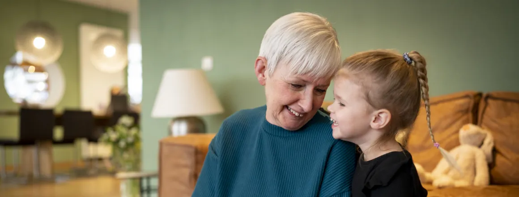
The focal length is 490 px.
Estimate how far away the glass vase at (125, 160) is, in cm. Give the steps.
Edge pixels: (112, 158), (141, 158)
True span ≈ 25.9 cm
Apparent span = 141 - 112 = 29 px
Distance = focal length · true span / apparent span = 490 · 25.9 / 29 = 437.6 cm
